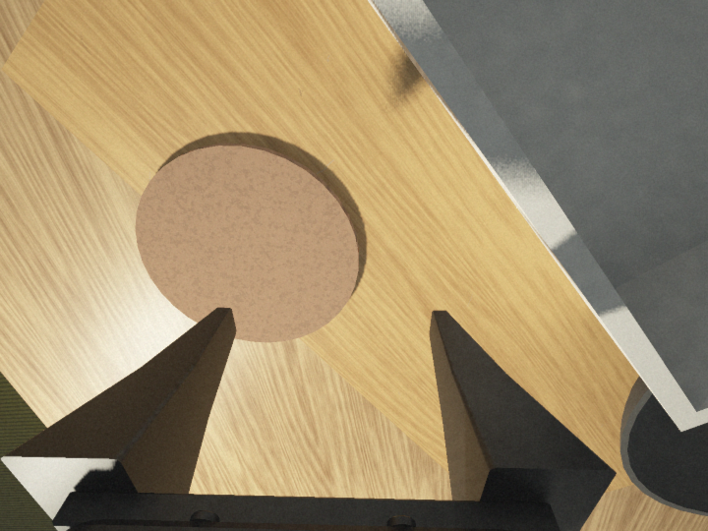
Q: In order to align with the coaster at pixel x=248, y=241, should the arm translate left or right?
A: left
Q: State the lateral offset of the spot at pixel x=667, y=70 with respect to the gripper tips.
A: 110 mm to the right
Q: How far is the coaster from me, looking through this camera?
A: 172 mm
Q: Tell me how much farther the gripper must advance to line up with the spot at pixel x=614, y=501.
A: 43 mm
